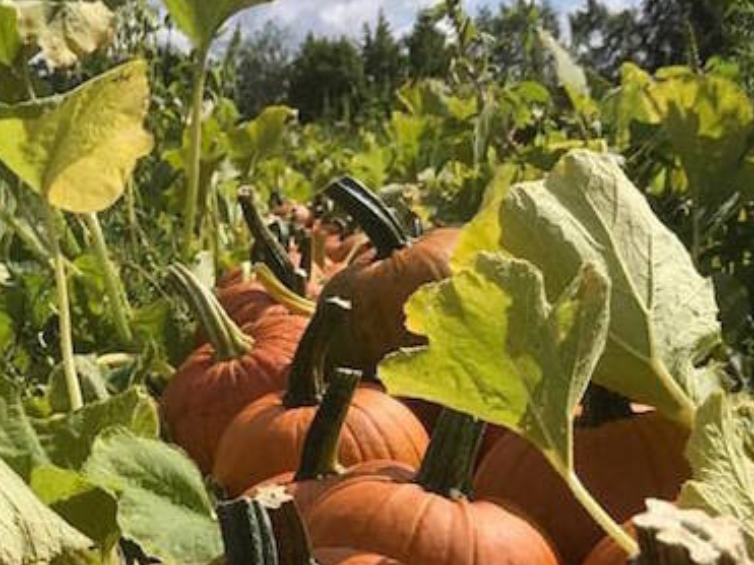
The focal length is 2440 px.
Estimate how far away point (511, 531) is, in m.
1.576
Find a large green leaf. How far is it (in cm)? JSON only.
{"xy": [633, 269], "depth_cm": 140.5}
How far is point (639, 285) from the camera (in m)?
1.411
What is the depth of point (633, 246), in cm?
140.0
